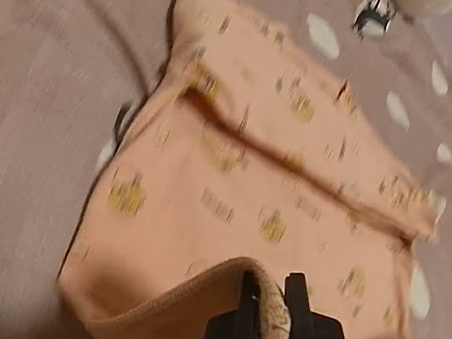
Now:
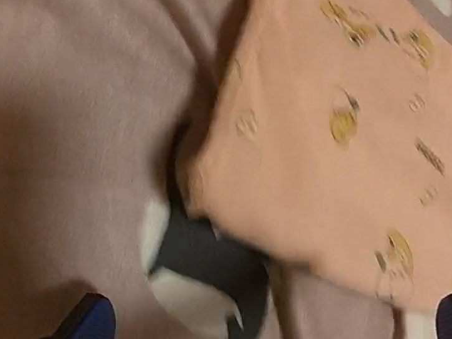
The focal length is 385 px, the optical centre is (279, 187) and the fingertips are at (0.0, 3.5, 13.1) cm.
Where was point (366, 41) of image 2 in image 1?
[255, 75]
